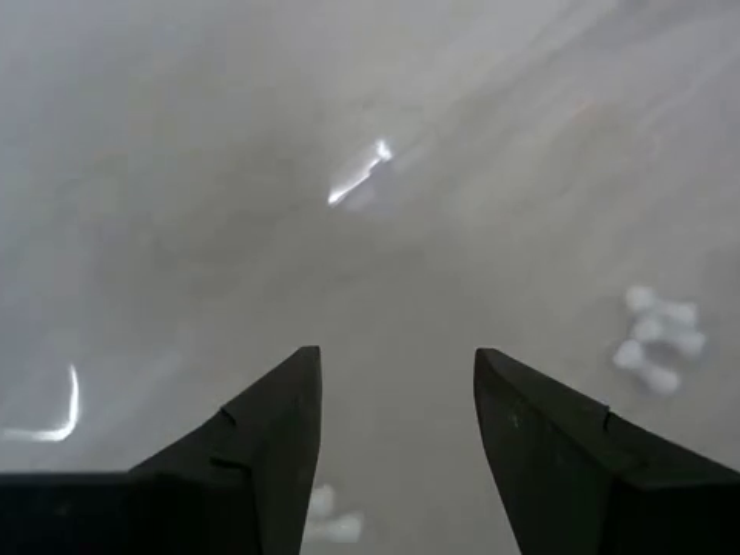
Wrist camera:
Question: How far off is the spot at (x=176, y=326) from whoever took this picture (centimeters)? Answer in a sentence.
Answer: It's about 13.5 centimetres away.

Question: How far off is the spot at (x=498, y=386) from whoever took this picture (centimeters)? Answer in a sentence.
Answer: It's about 9.1 centimetres away.

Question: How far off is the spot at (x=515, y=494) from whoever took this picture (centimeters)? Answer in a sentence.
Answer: It's about 8.6 centimetres away.

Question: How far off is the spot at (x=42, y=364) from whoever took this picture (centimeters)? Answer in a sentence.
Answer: It's about 13.0 centimetres away.

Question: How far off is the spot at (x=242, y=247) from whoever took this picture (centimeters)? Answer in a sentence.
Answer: It's about 13.5 centimetres away.

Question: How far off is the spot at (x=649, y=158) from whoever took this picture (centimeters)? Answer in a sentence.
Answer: It's about 15.4 centimetres away.

